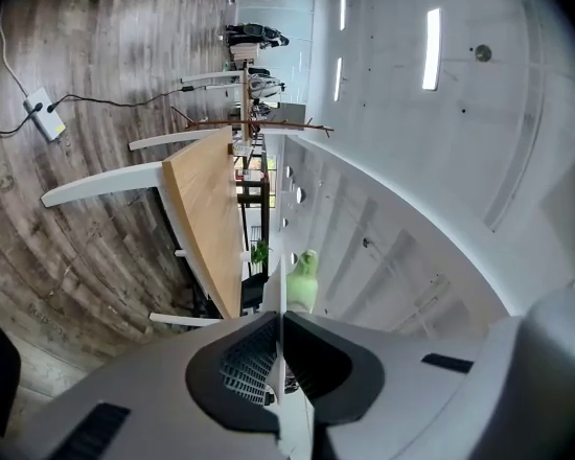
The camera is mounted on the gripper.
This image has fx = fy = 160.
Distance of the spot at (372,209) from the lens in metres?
3.70

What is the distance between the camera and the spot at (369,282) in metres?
3.53

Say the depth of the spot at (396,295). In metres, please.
2.73

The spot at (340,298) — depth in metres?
5.21

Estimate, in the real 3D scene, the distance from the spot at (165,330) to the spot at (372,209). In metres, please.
4.40

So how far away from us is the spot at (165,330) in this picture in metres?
1.00

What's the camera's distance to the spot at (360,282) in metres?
4.15

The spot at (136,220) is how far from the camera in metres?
0.82

